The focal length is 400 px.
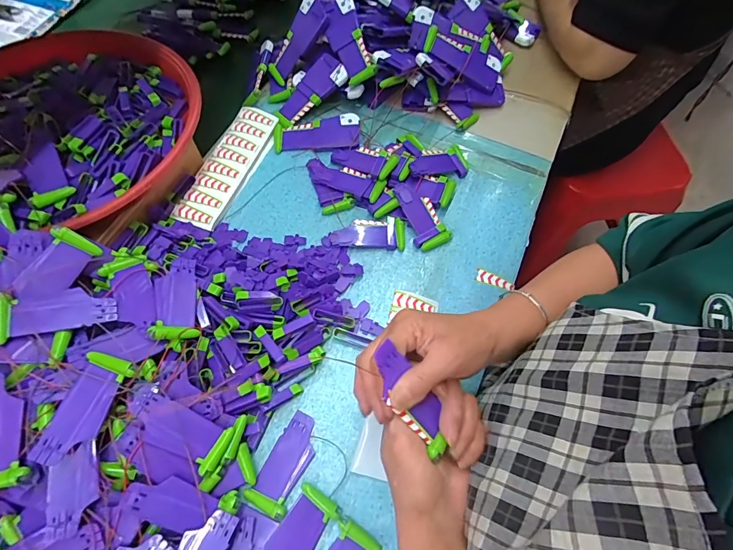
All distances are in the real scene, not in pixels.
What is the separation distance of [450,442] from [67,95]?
556mm

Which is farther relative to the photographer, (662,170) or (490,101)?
(662,170)

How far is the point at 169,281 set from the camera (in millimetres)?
402

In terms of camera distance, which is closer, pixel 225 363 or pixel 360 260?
pixel 225 363

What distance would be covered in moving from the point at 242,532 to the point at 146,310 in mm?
220

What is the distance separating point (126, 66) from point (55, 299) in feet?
1.064

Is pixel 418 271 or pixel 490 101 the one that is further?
pixel 490 101

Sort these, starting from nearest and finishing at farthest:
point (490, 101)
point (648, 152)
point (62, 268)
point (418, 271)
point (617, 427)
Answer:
point (617, 427) → point (62, 268) → point (418, 271) → point (490, 101) → point (648, 152)

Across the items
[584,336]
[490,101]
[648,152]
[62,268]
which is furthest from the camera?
[648,152]

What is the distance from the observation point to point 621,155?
0.840 m

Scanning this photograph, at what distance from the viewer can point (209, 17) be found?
26.22 inches

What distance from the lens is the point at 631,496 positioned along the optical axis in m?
0.184

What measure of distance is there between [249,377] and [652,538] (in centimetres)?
31.8

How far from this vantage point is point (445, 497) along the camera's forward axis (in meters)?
0.287

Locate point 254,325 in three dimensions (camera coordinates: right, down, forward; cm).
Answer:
(-11.7, 5.3, 41.5)

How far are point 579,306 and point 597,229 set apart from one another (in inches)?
32.82

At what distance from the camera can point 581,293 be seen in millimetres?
378

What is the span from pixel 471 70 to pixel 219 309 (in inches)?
18.45

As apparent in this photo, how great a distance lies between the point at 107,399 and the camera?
333mm

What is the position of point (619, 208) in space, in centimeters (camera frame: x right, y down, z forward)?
(57.8, -15.1, 90.8)

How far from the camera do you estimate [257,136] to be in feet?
1.776

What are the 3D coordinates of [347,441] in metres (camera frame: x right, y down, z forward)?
(-0.019, 0.166, 0.396)

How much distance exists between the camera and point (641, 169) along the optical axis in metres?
0.872
